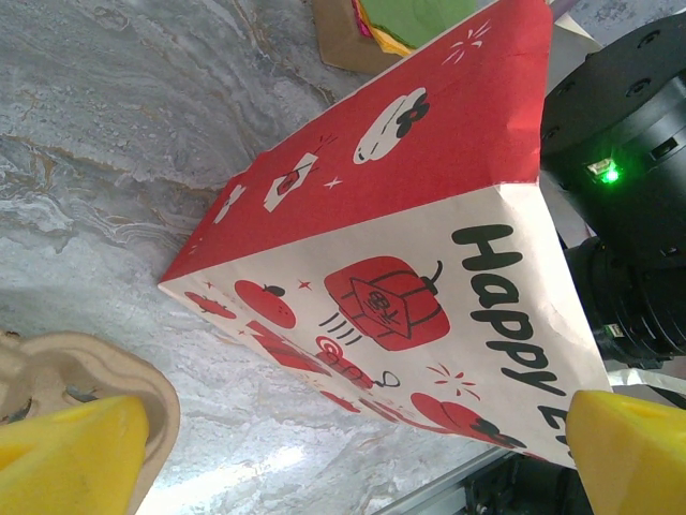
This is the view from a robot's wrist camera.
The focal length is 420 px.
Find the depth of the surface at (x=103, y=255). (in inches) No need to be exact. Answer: 11 inches
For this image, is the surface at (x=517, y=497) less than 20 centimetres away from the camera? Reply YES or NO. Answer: NO
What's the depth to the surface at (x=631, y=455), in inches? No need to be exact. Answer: 3 inches
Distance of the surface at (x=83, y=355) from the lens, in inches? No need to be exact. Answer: 9 inches
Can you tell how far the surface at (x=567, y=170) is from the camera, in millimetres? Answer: 136 millimetres
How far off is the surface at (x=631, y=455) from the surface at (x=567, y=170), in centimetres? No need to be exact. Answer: 9 centimetres
